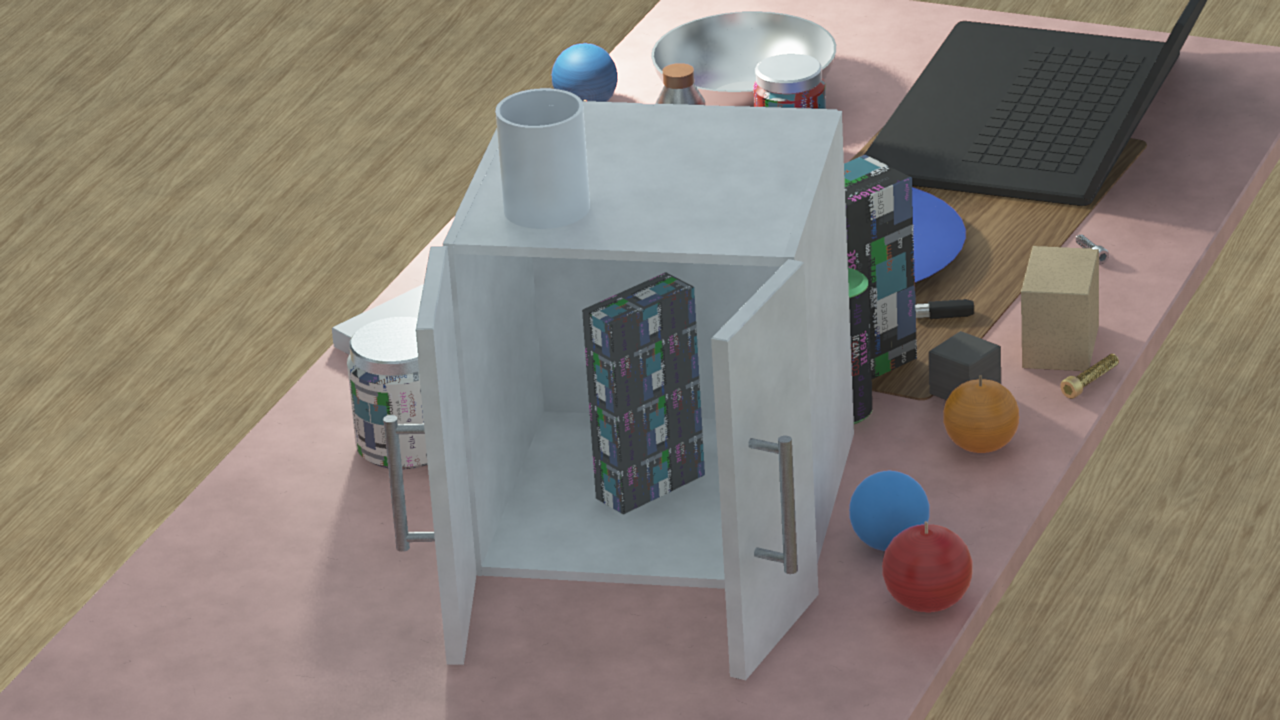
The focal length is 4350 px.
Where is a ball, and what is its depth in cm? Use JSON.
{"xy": [887, 507], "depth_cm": 357.2}
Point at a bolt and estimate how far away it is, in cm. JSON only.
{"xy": [1087, 376], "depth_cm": 382.0}
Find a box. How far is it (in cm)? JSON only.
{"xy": [644, 392], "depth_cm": 363.4}
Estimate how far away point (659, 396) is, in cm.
364.7
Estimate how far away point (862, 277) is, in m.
3.748
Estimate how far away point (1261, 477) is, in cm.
523.2
